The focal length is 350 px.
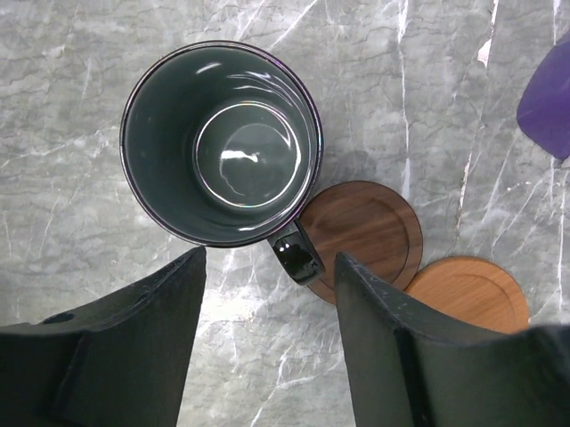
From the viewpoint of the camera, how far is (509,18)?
0.229 meters

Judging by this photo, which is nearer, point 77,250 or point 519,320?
point 519,320

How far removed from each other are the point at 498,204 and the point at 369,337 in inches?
7.98

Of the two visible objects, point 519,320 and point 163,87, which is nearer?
point 163,87

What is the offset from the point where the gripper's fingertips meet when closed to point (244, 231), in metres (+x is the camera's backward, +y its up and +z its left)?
(-0.012, 0.010, 0.012)

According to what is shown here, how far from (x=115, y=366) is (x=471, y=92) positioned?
0.844 ft

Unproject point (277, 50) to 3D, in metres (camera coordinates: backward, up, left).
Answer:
(-0.239, 0.114, 0.004)

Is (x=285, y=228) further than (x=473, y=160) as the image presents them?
No

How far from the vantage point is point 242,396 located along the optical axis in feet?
0.865

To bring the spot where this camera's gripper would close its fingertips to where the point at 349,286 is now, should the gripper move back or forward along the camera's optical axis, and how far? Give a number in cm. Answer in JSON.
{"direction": "back", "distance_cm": 3.6}

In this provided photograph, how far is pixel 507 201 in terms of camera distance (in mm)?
240

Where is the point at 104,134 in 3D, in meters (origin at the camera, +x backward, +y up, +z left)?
(-0.251, 0.059, 0.130)

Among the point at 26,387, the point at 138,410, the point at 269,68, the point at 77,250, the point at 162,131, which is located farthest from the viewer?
the point at 77,250

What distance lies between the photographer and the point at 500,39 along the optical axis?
230 mm

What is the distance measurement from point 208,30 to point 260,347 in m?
0.231

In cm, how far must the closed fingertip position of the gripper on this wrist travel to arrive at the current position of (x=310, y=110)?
6.5

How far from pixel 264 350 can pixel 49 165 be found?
0.211 meters

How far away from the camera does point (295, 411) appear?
0.861ft

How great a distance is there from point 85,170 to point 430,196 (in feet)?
0.817

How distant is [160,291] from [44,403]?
0.042 m

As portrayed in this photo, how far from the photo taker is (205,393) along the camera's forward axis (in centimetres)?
26.5

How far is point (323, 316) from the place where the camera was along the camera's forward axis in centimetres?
25.4

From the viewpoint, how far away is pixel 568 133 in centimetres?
20.8

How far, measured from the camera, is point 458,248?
0.802ft

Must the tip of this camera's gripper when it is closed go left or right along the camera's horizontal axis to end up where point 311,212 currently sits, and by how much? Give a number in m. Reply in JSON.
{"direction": "right", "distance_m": 0.025}

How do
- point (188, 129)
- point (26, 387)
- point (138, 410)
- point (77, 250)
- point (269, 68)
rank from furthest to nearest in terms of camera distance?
point (77, 250)
point (188, 129)
point (269, 68)
point (138, 410)
point (26, 387)

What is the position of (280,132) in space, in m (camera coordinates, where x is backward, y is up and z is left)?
(-0.227, 0.054, 0.002)
